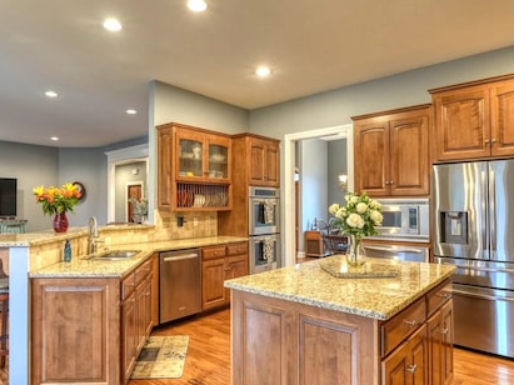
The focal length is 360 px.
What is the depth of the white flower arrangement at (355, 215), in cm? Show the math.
Opposite edges: (328, 211), (382, 211)
Actual size ~ 35.3 cm
Apparent size = 382 - 328 = 54 px
Depth = focal length * actual size / apparent size = 360 * 35.3 / 54 = 235.3 cm
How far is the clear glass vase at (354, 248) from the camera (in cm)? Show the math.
Opposite edges: (352, 234), (356, 266)
Actual size ~ 22.2 cm
Apparent size = sqrt((356 - 352)**2 + (266 - 234)**2) = 32 px
Depth = focal length * actual size / apparent size = 360 * 22.2 / 32 = 249.8 cm
